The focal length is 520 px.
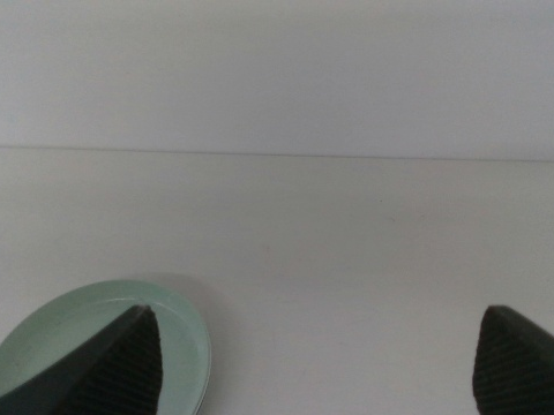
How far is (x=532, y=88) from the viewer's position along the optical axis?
1.653 ft

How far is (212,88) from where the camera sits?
1.845 feet

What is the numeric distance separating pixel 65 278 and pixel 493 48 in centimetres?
46.7

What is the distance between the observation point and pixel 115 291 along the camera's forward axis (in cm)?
49.2

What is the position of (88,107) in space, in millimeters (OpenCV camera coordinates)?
(-218, -115, 608)

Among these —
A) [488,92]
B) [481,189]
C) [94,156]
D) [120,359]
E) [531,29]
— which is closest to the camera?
[120,359]

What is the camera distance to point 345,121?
56.6 cm

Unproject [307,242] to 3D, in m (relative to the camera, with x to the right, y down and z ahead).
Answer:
(0.031, 0.035, 0.524)

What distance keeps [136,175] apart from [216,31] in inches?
8.11

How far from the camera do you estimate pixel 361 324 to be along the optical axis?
1.482 ft

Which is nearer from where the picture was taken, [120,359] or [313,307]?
[120,359]

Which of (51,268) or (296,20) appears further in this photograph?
(51,268)

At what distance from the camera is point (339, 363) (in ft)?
1.405

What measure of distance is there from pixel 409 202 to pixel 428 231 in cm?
4.3

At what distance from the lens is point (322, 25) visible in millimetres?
491

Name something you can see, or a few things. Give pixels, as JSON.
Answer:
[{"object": "green bowl", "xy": [76, 334]}]

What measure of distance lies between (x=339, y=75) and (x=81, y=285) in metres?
0.331

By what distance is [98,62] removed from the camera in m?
0.561
